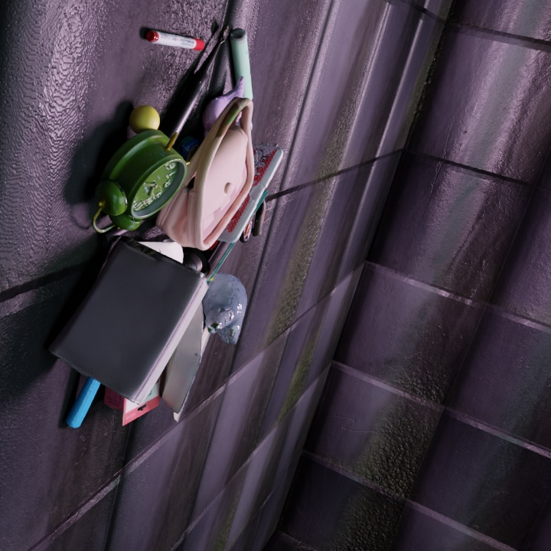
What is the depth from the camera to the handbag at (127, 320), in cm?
97.3
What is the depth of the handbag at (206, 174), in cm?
106.5
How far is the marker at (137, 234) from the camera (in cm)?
101.6
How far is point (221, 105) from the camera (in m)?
1.119
